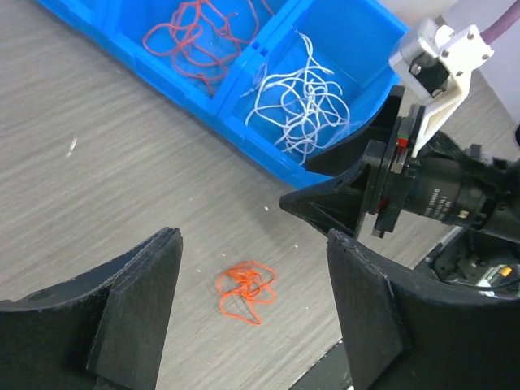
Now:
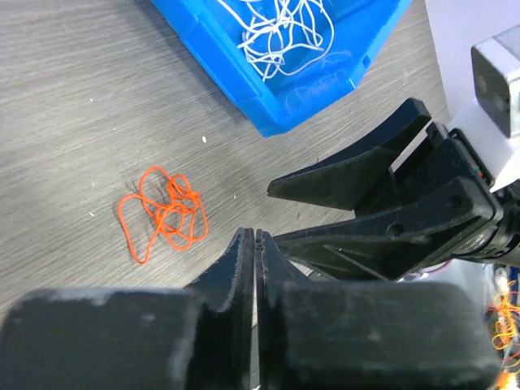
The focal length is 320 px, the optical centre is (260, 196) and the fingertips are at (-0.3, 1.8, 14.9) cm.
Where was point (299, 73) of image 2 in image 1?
[330, 144]
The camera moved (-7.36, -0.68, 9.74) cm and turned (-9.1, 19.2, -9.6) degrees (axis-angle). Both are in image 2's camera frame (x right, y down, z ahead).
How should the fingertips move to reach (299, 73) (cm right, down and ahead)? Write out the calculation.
Same point in image 1: (330, 144)
Lens distortion: small
Corrected for the turn = (330, 144) rotated by (9.1, -19.2, 9.6) degrees = (235, 95)
Parallax in x = 235 - 299 = -64 px
Pixels from centre = 235 - 260 = -25 px
Depth = (focal length * move right - pixels from centre * move ahead) / parallax = (320 * (-7.36) - (-25) * 9.74) / (-64) = (-2355.2 - (-243.5)) / (-64) = -2111.7 / (-64) = 33.0 cm
Right of the camera = (x - centre x) * depth / focal length = (299 - 260) * 33.0 / 320 = 4.0 cm
Down from the camera = (y - centre y) * depth / focal length = (73 - 196) * 33.0 / 320 = -12.7 cm
From the fingertips = (right, down, depth) - fingertips = (4.0, -12.7, 33.0) - (-0.3, 1.8, 14.9) = (4.3, -14.5, 18.1) cm
Between the fingers? no
